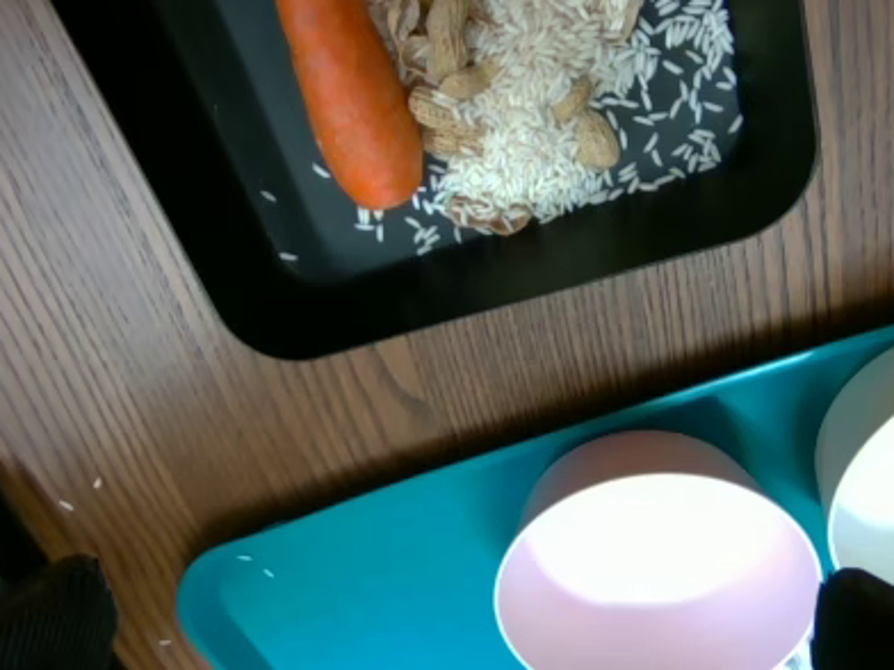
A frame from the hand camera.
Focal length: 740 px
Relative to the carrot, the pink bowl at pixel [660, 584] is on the right in the image.
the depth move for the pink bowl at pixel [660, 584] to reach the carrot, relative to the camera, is closer
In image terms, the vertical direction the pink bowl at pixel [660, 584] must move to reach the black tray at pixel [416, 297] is up.
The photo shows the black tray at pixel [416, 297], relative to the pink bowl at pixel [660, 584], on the left.
